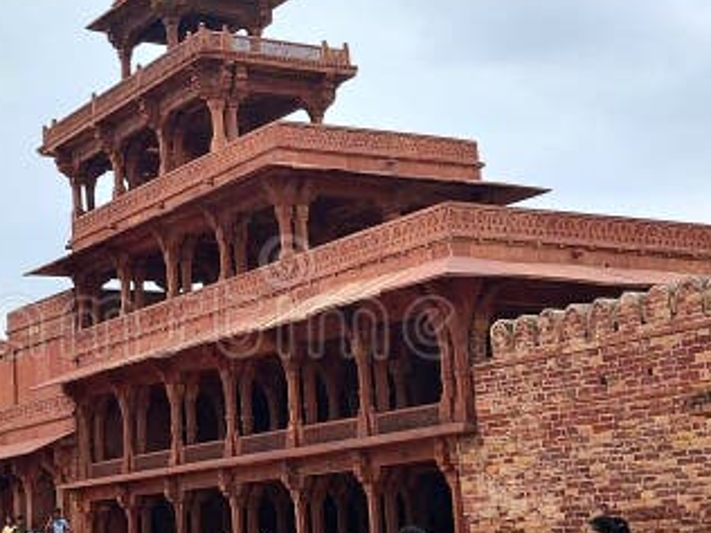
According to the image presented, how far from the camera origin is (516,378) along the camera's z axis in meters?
21.6

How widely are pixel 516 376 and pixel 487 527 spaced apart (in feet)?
7.69

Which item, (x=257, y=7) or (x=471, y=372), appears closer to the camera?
(x=471, y=372)

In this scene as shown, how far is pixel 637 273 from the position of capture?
2377 centimetres

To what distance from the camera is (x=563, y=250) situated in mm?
23334

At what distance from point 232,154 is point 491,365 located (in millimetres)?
9041

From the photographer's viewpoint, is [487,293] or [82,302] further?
[82,302]

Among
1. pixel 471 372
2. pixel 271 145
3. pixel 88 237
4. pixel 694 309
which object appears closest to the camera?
pixel 694 309

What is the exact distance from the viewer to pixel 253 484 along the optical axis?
91.5 feet

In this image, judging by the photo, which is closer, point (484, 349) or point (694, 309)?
point (694, 309)

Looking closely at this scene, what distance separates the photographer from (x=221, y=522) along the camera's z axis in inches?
1287

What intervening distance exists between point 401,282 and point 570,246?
3137 mm

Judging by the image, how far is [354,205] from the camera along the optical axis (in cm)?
3050

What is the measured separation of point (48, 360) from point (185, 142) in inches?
262

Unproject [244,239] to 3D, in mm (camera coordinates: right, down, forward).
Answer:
(-2409, -590, 31154)

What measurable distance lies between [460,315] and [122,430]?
43.0 ft

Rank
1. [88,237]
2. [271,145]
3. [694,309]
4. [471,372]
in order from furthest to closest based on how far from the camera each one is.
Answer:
[88,237]
[271,145]
[471,372]
[694,309]

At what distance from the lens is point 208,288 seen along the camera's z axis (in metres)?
28.2

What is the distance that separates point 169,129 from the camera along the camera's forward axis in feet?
114

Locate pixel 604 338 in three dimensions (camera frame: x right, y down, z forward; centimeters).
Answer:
(336, 99, 2029)

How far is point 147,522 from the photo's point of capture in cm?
3187

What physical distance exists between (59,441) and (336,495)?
8.60 m

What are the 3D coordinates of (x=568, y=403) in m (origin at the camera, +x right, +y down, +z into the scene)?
(2.94, 1.93, 20.72)
